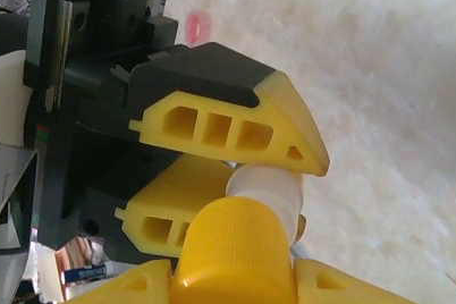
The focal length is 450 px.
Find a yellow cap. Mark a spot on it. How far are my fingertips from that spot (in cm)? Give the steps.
Where the fingertips would meet: at (222, 287), depth ~ 9.3 cm
Yellow cap: at (230, 290), depth ~ 7.7 cm
Ahead = object depth - fingertip depth = 7.7 - 9.3 = -1.6 cm
Right of the fingertips ~ 0.1 cm
Down from the fingertips ~ -0.5 cm
Straight-line distance = sqrt(ahead**2 + right**2 + down**2) = sqrt((-1.6)**2 + 0.1**2 + (-0.5)**2) = 1.7 cm
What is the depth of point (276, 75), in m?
0.157
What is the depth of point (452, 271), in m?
0.306
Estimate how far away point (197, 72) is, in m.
0.138
